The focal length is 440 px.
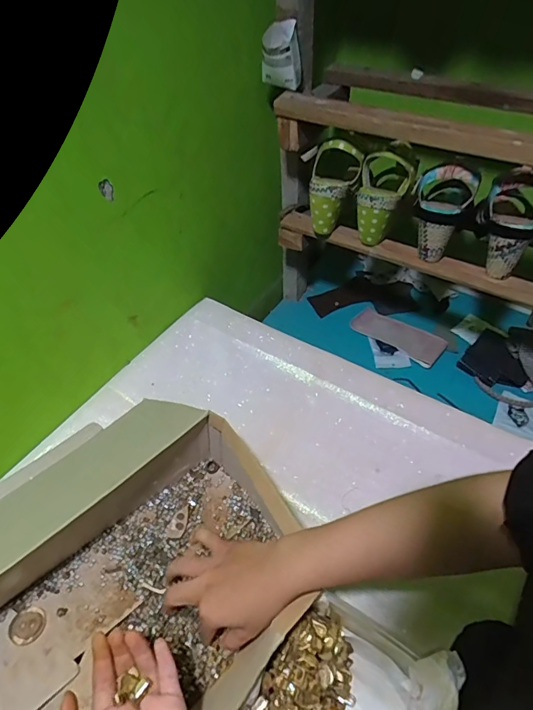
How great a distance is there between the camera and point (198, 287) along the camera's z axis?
2.635 feet

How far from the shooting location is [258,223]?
0.861m

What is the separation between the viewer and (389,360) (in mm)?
856

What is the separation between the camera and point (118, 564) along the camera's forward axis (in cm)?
48.8

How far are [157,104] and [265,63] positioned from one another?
0.177 meters

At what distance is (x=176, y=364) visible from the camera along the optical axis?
0.698 metres

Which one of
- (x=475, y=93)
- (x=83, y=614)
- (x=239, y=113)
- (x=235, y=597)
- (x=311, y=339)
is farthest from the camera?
(x=311, y=339)

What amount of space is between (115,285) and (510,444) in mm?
573

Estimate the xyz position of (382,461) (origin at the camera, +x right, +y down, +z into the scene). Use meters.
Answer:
(0.156, 0.142, 0.587)

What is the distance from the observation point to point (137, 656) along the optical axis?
363 millimetres

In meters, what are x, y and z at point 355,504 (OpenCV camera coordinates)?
(0.111, 0.188, 0.551)

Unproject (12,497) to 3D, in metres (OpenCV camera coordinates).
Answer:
(-0.311, 0.175, 0.537)

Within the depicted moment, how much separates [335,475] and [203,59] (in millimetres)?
581

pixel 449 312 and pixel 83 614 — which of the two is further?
pixel 449 312

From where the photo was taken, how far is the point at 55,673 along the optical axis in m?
0.415

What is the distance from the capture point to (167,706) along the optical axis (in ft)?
1.134

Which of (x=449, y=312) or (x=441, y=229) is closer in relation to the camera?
(x=441, y=229)

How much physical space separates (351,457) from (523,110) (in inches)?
19.17

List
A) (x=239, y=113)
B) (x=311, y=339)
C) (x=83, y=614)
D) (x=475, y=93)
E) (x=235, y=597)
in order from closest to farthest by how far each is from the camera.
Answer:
(x=235, y=597)
(x=83, y=614)
(x=475, y=93)
(x=239, y=113)
(x=311, y=339)

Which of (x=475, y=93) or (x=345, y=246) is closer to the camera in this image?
(x=475, y=93)

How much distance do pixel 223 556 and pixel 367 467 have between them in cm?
24.5

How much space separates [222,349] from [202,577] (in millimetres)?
370

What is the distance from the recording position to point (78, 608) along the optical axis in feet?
1.500
